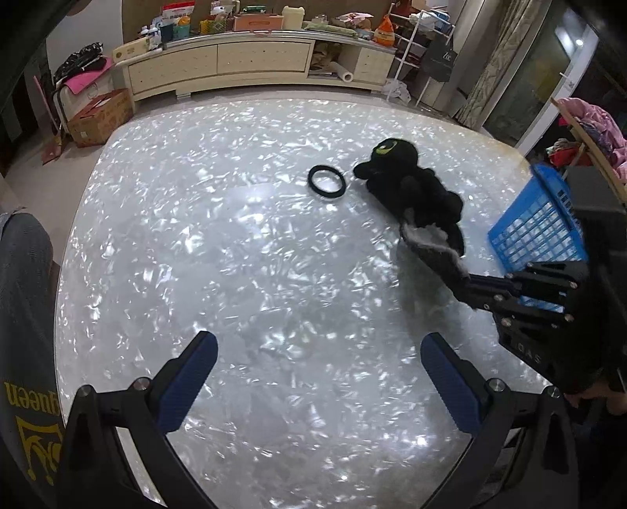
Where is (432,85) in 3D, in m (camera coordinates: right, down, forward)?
(0.924, -1.428, 1.376)

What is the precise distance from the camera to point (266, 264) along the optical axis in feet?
0.667

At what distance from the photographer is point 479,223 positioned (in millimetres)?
294

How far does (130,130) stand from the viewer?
25.7 centimetres

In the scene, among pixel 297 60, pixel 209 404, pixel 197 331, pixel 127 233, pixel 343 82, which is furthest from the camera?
pixel 343 82

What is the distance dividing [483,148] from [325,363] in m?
0.622

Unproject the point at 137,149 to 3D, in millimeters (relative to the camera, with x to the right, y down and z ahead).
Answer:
(-255, -160, 240)

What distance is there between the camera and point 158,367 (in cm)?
14.4

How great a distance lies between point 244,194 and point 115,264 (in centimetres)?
15.3

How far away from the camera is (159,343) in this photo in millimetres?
152

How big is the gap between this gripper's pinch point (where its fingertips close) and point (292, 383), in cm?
6.7

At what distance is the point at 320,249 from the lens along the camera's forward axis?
21.9cm

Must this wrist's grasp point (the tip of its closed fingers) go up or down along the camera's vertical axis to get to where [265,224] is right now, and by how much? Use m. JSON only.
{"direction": "up", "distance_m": 0.071}

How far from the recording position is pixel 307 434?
0.145m

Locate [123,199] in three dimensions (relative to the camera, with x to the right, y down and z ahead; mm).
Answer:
(-223, -73, 202)

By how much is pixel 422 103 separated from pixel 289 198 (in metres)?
2.030

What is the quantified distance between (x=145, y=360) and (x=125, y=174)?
9.07 inches

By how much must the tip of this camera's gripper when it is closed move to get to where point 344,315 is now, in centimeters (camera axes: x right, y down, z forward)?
(2.3, 0.9, 6.5)

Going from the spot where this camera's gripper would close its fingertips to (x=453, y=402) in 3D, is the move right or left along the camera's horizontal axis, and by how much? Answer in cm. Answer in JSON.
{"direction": "right", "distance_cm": 5.2}

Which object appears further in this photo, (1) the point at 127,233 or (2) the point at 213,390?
(1) the point at 127,233

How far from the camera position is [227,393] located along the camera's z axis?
149 millimetres

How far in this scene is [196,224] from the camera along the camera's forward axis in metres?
0.207

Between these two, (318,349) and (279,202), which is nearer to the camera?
(318,349)

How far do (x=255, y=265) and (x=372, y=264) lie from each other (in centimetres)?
10.7

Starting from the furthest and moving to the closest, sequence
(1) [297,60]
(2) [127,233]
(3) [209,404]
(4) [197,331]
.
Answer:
(1) [297,60]
(2) [127,233]
(4) [197,331]
(3) [209,404]

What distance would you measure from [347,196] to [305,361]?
0.583 feet

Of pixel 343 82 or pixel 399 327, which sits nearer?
pixel 399 327
